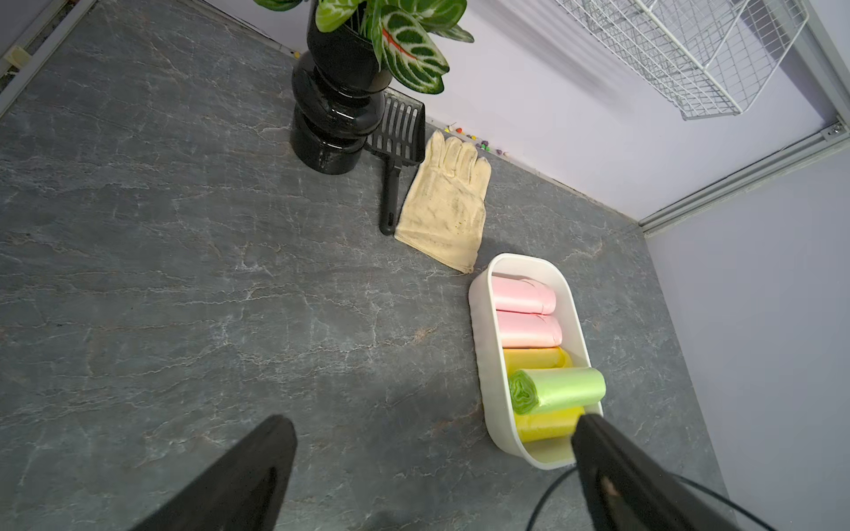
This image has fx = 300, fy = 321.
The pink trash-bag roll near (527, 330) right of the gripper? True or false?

true

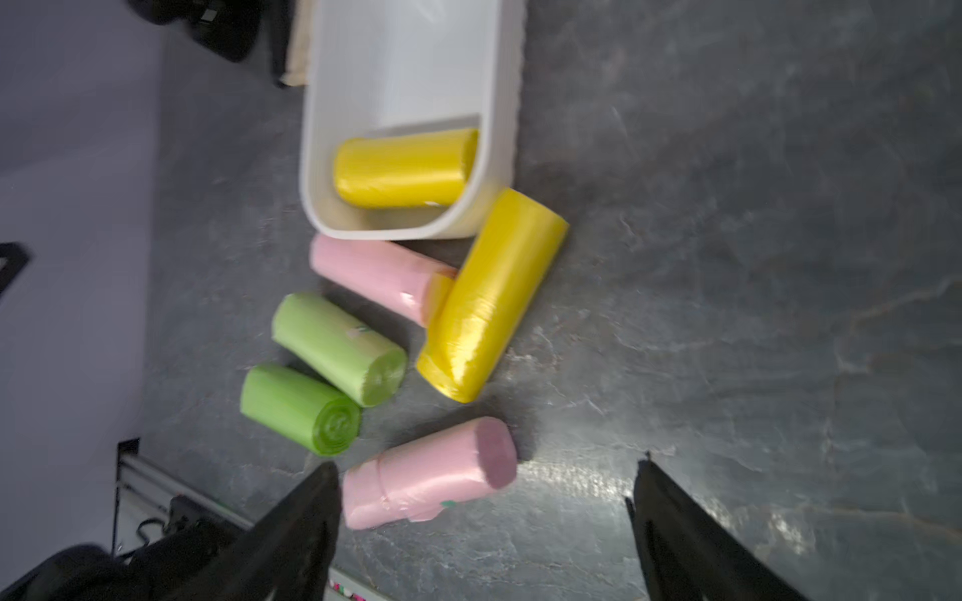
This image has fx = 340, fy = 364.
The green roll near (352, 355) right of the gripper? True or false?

false

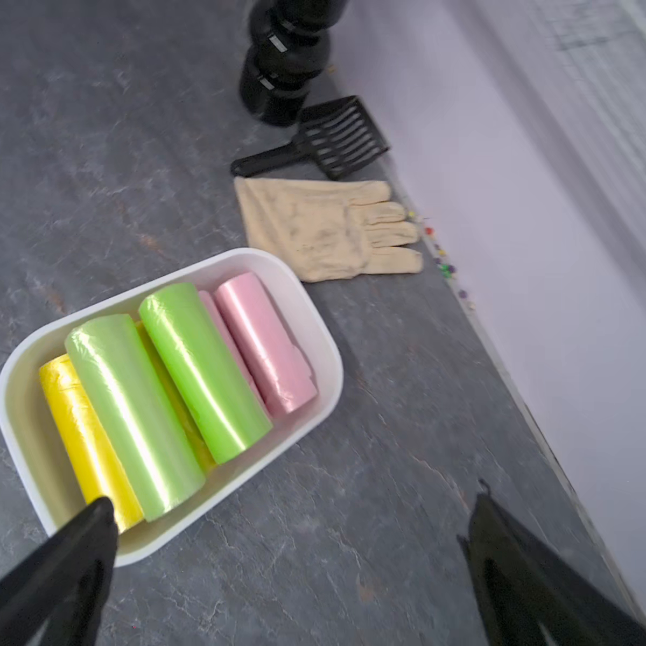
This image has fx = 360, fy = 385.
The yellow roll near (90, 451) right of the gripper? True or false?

false

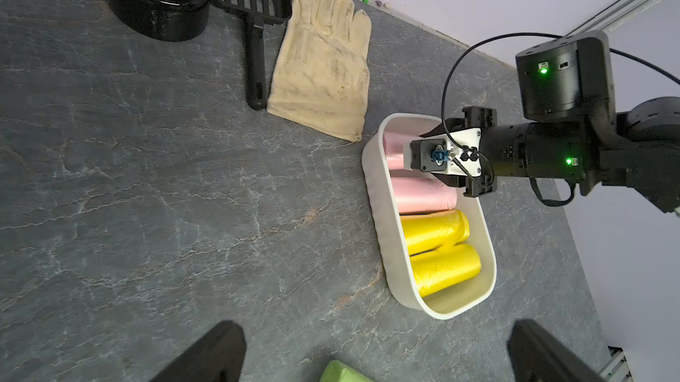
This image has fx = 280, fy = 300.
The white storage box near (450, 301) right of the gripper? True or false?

true

